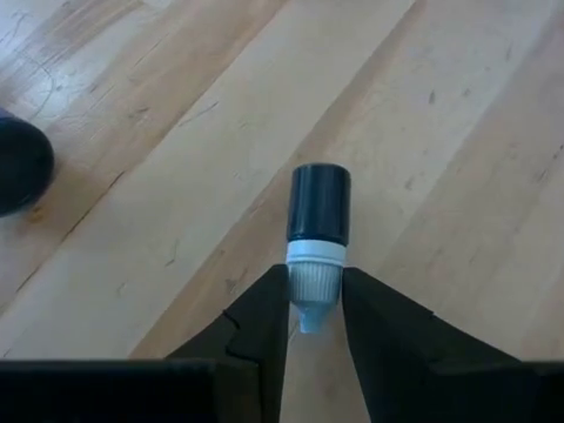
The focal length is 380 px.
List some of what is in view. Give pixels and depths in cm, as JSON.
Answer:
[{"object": "small black-capped dropper bottle", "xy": [317, 242], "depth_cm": 10.2}]

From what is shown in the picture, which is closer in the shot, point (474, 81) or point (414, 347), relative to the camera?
point (414, 347)

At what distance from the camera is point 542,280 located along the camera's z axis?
11.5 centimetres

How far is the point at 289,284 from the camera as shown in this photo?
10.3 centimetres

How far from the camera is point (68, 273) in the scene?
0.127 metres

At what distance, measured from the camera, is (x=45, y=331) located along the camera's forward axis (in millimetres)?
122

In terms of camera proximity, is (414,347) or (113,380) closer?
(113,380)

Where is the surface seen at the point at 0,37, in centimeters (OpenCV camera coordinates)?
(-12.2, -7.6, 16.3)

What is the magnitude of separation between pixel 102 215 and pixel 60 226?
16 millimetres

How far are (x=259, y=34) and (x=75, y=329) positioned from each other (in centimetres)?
12.7

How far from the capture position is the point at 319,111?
0.457 ft

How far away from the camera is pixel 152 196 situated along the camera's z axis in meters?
0.134

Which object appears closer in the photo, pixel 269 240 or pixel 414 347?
pixel 414 347

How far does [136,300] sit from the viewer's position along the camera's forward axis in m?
0.123

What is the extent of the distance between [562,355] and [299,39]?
139 millimetres

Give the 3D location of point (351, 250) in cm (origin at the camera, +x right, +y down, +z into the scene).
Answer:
(2.2, 1.3, 12.2)

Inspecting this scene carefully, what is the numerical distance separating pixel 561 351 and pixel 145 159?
0.147 metres

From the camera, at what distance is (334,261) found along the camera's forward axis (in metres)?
0.103
